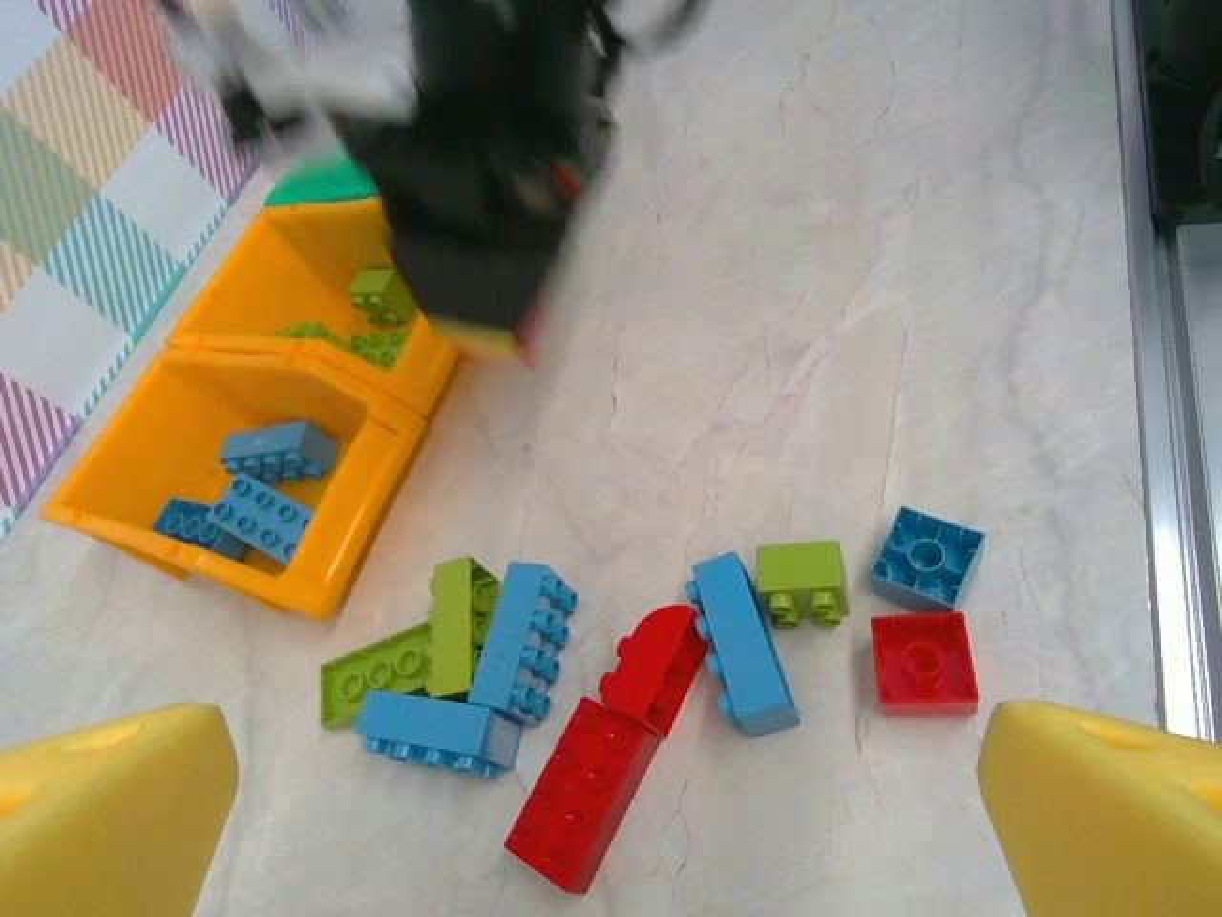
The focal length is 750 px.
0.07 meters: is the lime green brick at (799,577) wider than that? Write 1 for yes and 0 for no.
0
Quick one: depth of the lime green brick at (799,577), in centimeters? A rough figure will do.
28 centimeters
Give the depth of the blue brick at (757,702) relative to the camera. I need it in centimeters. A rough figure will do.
27 centimeters
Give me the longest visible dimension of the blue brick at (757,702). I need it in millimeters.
68 millimeters
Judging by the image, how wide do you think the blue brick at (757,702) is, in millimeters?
25 millimeters
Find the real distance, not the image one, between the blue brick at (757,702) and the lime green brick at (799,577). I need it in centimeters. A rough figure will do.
5 centimeters
